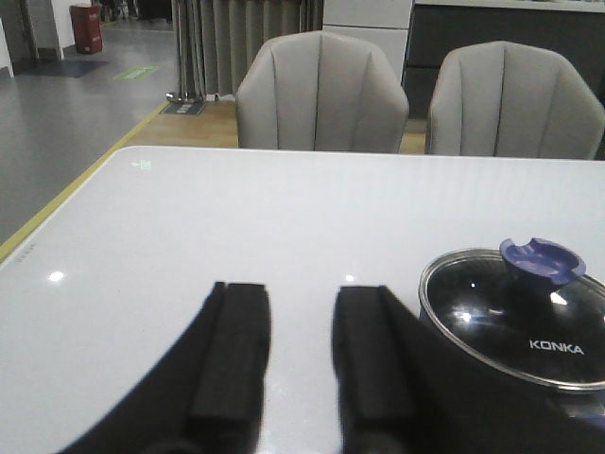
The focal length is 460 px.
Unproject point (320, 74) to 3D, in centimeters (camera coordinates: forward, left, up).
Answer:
(138.1, -5.2, 39.1)

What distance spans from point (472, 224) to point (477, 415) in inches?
25.83

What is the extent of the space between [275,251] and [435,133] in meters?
0.830

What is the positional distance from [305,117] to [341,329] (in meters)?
1.330

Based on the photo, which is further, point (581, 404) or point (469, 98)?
point (469, 98)

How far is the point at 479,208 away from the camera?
2.426 feet

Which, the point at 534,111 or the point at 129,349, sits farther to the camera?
the point at 534,111

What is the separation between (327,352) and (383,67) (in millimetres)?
1054

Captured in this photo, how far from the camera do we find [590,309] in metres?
0.385

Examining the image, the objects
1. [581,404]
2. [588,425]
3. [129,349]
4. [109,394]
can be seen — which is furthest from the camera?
[129,349]

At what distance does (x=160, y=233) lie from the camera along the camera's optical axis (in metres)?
0.626

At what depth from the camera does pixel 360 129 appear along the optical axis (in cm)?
137.0

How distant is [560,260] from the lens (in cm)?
36.9

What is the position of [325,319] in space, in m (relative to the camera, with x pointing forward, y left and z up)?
(0.489, -0.023, -0.119)

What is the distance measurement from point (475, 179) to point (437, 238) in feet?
0.811

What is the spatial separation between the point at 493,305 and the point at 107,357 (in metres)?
0.344

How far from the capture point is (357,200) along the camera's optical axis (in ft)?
2.445

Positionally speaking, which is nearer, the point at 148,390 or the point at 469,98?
the point at 148,390

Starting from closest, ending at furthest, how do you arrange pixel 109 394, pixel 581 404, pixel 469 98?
pixel 581 404, pixel 109 394, pixel 469 98

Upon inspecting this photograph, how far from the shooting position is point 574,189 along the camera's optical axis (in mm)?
823

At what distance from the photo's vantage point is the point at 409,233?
2.167 feet

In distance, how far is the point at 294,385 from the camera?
1.344 feet

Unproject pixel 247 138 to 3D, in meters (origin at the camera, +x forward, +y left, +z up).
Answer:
(1.318, 0.160, 0.192)
